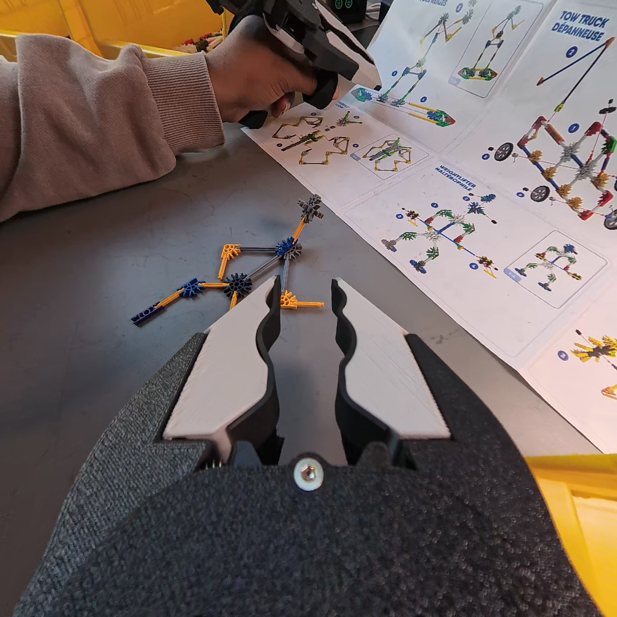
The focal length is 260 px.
Order pixel [298, 330] and pixel [125, 94] by distance to the camera: which is closest? Answer: Pixel [298, 330].
please estimate depth for pixel [124, 335]
Answer in cm. Answer: Approximately 19.0 centimetres.
What is the direct line distance between pixel [226, 327] and pixel [298, 330]? Answer in cm. Answer: Approximately 9.5 centimetres.
Pick the nearer of pixel [239, 273] and pixel [380, 159]. Answer: Pixel [239, 273].
So how far away from us is pixel [226, 327] in this picture? Answer in cm. Answer: Approximately 9.8 centimetres.
